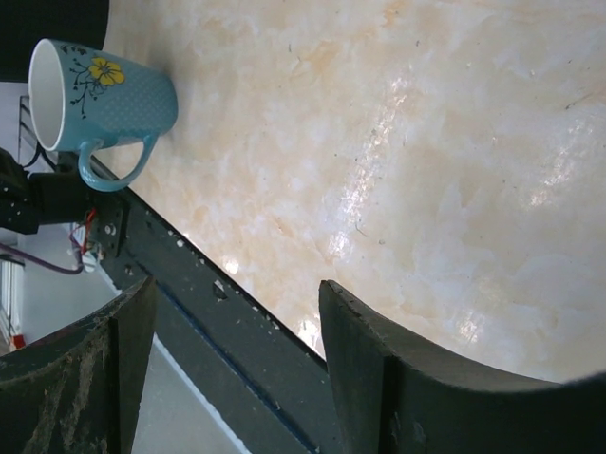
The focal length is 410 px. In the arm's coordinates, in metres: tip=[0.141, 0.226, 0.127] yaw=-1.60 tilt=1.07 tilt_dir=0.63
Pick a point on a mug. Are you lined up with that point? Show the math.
Mug: at (104, 100)
Going straight down, the gripper lands at: (396, 253)
Gap right in the picture ~ -0.195 m
Gap up in the picture ~ 0.100 m
Picture right, in the arm's axes = (cos(yaw), sin(yaw)) = (cos(-1.60), sin(-1.60)) = (-0.029, -1.000)
Picture up, in the arm's axes = (-sin(yaw), cos(yaw)) = (1.000, -0.029)
Move = gap right * picture right + gap up * picture up = -0.195 * (-0.029, -1.000) + 0.100 * (1.000, -0.029) = (0.106, 0.192) m
Target = tip + move = (0.141, 0.226) + (0.106, 0.192) = (0.247, 0.418) m
Length of the move = sqrt(0.106**2 + 0.192**2) = 0.219 m
Lined up (within 0.02 m)? 0.219 >= 0.02, so no
